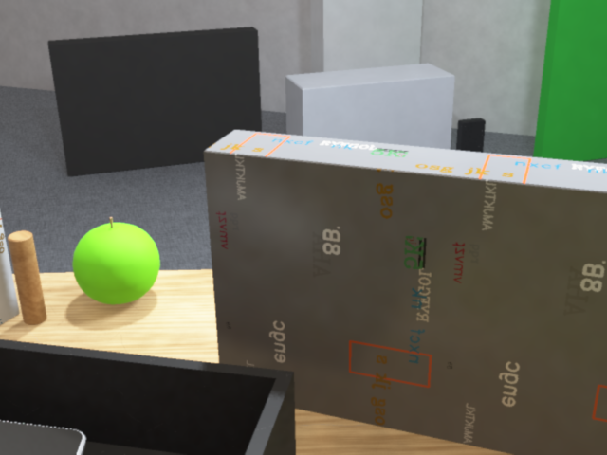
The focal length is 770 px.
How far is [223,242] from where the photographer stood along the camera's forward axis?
1.771ft

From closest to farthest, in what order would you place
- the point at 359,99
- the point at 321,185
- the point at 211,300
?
the point at 321,185 < the point at 211,300 < the point at 359,99

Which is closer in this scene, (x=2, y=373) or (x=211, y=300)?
(x=2, y=373)

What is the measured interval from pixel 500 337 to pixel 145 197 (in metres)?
2.421

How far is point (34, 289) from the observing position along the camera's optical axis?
0.681 meters

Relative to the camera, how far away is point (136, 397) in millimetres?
518

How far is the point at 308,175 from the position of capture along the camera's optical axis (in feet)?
1.629

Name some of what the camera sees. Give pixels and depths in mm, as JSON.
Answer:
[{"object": "box", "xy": [431, 284], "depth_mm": 498}, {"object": "cylinder", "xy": [27, 277], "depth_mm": 674}]

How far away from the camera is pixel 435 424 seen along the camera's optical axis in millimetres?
540

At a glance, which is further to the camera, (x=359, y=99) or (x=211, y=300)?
(x=359, y=99)

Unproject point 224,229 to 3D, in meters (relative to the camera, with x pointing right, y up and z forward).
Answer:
(-0.055, -0.002, 0.535)

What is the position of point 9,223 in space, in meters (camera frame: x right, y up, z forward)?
(-1.001, 0.015, 2.613)

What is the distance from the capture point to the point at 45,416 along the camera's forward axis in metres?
0.543

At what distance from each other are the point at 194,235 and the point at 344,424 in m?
1.978

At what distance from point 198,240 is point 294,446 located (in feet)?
6.500

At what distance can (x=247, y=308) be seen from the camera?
55.6 centimetres

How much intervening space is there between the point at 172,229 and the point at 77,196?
1.648 feet

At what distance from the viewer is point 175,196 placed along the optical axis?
281.0 cm
